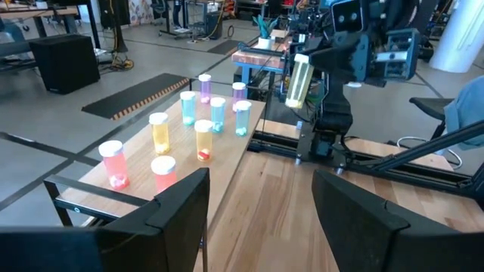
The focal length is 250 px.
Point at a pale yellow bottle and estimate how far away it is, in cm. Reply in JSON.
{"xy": [159, 118], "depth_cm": 37.8}
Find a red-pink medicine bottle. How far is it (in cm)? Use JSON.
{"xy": [111, 146], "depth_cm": 29.8}
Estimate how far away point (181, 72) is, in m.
3.869
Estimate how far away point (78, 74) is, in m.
3.105
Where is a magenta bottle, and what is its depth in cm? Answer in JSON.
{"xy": [204, 78], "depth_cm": 55.2}
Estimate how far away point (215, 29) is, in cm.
573.8
